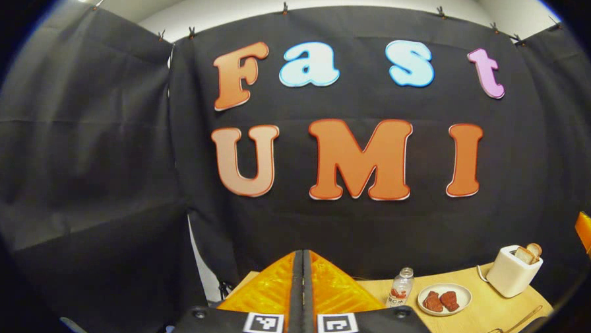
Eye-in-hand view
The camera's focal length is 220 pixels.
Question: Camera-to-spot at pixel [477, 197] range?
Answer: It's 525 millimeters away.

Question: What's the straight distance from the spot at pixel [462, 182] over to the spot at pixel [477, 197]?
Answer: I get 104 millimeters.

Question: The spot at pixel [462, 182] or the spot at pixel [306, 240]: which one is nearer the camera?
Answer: the spot at pixel [462, 182]

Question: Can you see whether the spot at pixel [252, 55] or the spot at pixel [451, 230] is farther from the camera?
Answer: Farther: the spot at pixel [252, 55]

